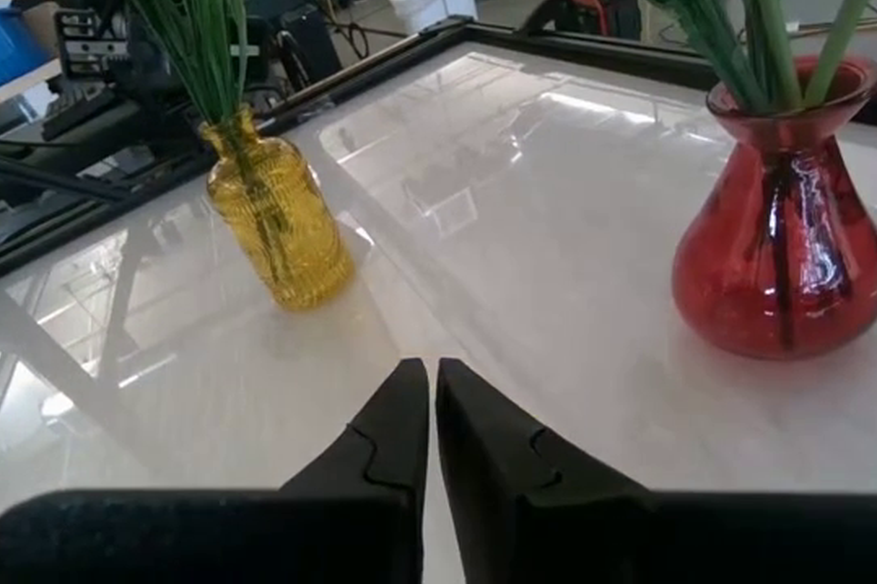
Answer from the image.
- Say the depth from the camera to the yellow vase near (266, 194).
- 0.30 meters
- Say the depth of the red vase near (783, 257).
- 0.18 meters
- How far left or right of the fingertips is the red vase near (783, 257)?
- Right by 0.13 meters
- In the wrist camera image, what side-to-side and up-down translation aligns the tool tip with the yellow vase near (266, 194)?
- Left by 0.08 meters and up by 0.00 meters
